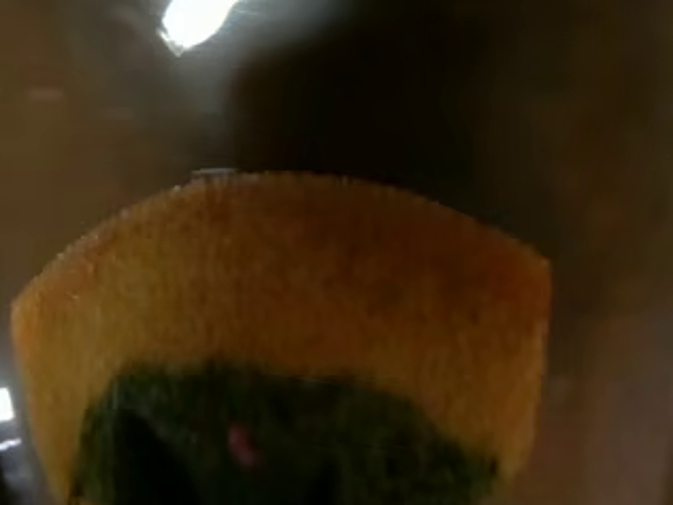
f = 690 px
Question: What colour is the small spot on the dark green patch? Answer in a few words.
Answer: Pinkish red

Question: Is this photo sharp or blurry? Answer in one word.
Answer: Blurry

Question: Is point (x=139, y=109) nearer than 3 in to the camera or not? Return JSON.
Answer: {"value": false}

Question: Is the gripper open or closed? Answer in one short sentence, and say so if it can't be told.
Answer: It can't be told, because no gripper fingers can be clearly made out.

Question: In this image, which is closer: point (x=631, y=431) or the spot seen at (x=610, y=86)? Return JSON.
Answer: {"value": "spot seen at (x=610, y=86)"}

